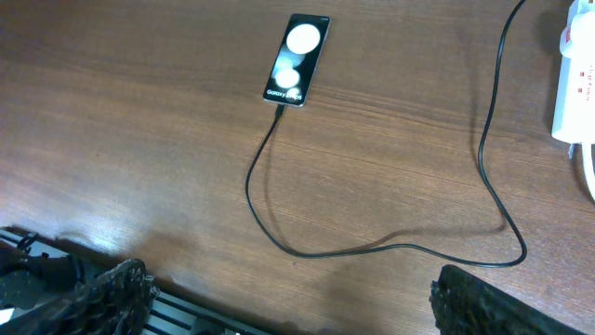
gripper pushed 40 centimetres where it points... still short of the white adapter? Write 1 for yes and 0 for no. 0
Work out how far left or right the white adapter is from the claw. Use centimeters. Leave out the unit. Positive means right. 33.7
